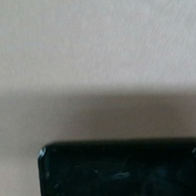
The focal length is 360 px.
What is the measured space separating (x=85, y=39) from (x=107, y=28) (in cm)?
1.0

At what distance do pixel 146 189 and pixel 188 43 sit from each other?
0.197 ft

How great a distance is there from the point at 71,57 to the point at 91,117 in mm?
26

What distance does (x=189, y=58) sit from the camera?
0.465ft

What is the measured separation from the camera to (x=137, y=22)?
0.145 m

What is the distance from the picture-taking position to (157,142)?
13.8 centimetres

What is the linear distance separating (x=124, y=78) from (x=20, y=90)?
0.045m

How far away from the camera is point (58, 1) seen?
0.495ft

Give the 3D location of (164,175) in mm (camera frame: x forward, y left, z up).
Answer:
(131, -25, -29)

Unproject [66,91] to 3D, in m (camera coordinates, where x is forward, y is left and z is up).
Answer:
(0.154, 0.013, 0.002)

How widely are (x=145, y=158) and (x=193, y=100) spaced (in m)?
0.032

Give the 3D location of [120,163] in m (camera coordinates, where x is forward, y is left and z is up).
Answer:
(0.135, -0.009, -0.025)

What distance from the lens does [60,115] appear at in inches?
6.12

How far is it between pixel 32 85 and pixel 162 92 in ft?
0.181

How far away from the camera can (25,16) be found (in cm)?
15.4

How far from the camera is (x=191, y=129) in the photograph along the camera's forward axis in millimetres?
144

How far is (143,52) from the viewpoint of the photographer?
0.477ft

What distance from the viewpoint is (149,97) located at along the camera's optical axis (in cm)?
14.7
